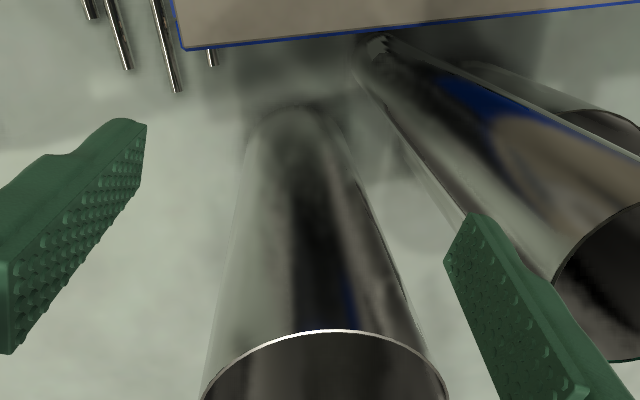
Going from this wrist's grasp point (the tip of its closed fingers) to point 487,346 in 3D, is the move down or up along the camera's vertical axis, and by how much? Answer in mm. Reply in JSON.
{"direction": "down", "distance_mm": 39}

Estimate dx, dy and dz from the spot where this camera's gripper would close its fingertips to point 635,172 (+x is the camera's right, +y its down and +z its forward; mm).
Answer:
(168, -14, 87)

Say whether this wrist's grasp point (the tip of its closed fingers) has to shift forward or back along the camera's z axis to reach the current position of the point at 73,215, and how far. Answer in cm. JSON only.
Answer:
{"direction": "back", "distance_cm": 5.2}

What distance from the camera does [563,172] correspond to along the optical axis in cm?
25.5

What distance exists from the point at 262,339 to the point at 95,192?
9.76 inches

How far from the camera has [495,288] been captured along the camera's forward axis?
4.80 inches

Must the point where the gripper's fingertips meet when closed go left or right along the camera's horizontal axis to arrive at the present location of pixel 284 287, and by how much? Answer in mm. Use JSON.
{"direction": "left", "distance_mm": 25}

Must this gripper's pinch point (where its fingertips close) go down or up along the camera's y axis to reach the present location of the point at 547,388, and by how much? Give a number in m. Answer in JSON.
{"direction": "down", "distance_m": 0.040}

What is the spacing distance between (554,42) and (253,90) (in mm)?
599

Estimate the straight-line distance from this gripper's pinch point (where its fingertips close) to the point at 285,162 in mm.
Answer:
482

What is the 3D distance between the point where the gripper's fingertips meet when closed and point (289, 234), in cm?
30.4

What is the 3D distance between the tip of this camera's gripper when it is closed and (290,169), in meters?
0.454

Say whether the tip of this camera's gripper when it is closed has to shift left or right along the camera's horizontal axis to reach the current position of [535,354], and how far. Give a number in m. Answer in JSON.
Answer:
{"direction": "right", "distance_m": 0.053}

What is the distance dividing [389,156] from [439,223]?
0.214 meters

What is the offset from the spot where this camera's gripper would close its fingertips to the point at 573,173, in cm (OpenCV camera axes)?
(14.6, -1.5, 10.4)

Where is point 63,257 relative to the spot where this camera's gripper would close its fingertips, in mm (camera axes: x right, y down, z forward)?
(-50, 12, -51)

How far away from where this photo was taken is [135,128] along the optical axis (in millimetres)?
129

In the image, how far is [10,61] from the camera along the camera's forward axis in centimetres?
81.6

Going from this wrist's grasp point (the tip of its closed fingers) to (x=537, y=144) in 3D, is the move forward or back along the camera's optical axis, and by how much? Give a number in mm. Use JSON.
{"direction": "forward", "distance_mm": 143}

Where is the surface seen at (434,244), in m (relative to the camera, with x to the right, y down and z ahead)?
(0.273, 0.106, 1.069)
